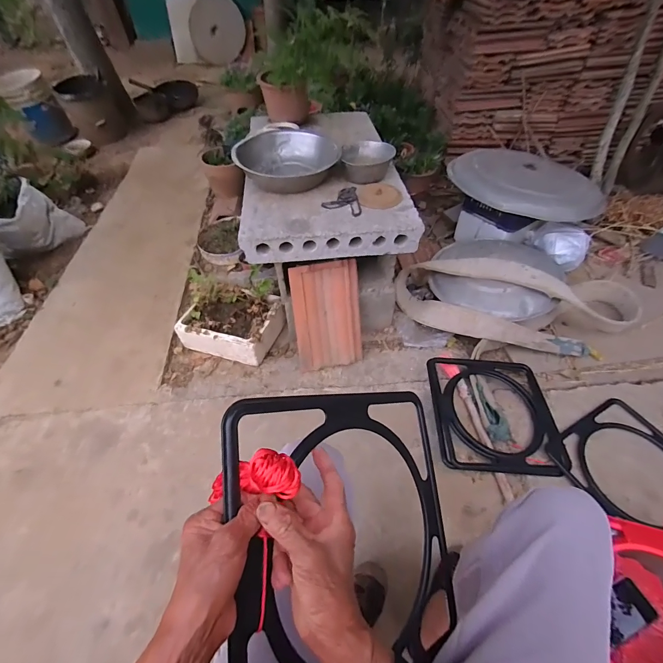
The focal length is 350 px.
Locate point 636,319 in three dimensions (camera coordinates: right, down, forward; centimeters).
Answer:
(108.2, -4.3, 124.5)

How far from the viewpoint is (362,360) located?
1193 millimetres

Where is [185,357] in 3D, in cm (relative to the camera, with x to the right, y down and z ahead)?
(-50.2, 9.1, 120.4)

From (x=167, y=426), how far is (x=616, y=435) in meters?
1.257

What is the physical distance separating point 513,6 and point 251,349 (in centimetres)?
190.2

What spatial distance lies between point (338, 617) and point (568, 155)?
8.641 ft

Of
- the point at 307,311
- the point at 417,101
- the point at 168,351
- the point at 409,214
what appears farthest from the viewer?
the point at 417,101

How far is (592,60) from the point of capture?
1.786 meters

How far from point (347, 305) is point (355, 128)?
31.56 inches

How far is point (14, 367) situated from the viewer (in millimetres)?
1189

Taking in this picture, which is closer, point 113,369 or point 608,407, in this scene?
point 608,407

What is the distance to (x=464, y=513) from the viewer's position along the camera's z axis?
0.860m

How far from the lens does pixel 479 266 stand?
126.3 centimetres

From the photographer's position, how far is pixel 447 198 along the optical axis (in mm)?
1869

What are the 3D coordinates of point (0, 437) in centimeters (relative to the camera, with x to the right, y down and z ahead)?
(-95.0, 30.4, 100.7)

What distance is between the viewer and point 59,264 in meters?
1.565

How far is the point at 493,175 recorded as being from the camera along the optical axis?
138.7 cm

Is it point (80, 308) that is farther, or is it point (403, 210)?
point (80, 308)

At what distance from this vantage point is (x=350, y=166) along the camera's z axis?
1.069 meters

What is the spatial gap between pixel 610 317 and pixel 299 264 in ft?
3.992

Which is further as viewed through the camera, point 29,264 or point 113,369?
point 29,264

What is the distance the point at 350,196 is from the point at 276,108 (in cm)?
64.8

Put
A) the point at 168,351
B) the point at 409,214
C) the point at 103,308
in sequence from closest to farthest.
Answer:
the point at 409,214 < the point at 168,351 < the point at 103,308
